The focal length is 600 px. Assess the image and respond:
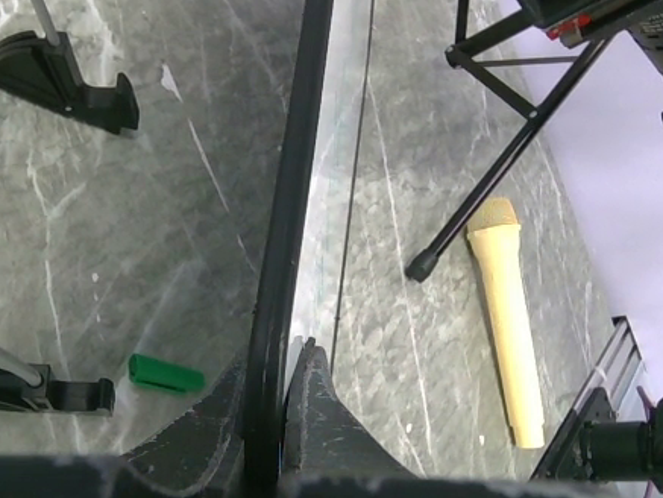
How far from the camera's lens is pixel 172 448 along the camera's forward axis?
3.12 inches

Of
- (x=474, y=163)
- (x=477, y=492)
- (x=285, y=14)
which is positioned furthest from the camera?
(x=474, y=163)

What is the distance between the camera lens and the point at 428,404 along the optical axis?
47.2 centimetres

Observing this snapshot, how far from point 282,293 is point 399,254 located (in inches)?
15.84

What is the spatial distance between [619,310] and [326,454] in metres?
0.915

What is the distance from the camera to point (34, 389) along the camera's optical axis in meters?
0.217

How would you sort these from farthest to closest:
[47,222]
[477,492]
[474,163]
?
[474,163]
[47,222]
[477,492]

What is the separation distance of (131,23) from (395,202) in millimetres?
253

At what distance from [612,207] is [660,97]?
0.498 ft

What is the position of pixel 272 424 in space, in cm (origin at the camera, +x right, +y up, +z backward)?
(-1.0, -2.9, -9.5)

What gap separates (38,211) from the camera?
0.279 m

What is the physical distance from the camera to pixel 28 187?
27.8cm

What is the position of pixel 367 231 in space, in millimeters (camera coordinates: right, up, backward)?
(28, 13, -471)

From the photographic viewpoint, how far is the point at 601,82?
81.4 cm

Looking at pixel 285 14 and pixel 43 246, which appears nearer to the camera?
pixel 43 246

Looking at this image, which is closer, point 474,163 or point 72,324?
point 72,324

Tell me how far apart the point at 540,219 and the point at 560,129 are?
0.183m

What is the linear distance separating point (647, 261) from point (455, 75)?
411 mm

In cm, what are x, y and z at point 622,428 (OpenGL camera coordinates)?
(30.9, -19.1, -63.1)

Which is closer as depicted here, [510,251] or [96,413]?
[96,413]

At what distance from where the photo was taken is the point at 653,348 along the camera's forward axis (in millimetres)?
879

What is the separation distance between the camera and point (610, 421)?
28.25 inches

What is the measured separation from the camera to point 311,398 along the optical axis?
0.103 meters
